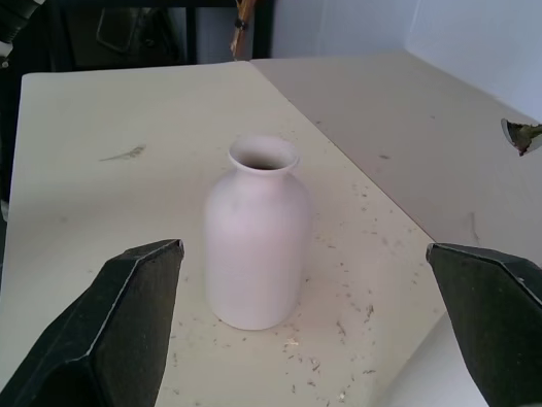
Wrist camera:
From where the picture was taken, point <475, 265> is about 3.3 inches away.
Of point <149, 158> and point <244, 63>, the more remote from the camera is point <244, 63>.
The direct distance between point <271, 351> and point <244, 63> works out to 25.4 inches.
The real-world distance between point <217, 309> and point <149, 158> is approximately 10.2 inches.
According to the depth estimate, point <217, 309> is 12.4 inches from the camera.
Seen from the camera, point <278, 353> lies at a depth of 12.0 inches.
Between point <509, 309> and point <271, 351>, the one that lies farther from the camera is point <271, 351>.
